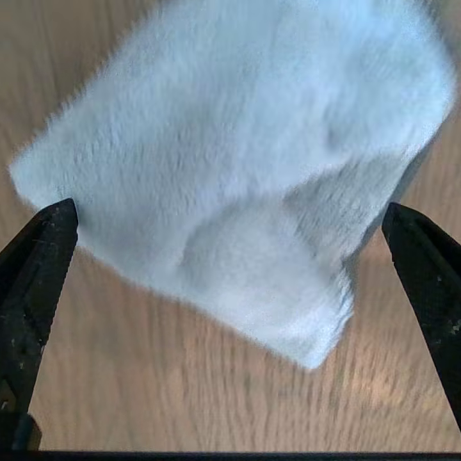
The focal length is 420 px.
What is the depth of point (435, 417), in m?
0.22
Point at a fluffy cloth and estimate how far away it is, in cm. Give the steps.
Pixel: (228, 151)
Edge pixels: (110, 61), (388, 198)
Span in pixels = sqrt((388 - 110)^2 + (198 - 61)^2) = 310 px
Actual span: about 11.7 cm
Distance = focal length * actual span / span in pixels = 420 * 11.7 / 310 = 15.9 cm
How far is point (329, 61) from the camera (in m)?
0.14
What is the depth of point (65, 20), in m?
0.16
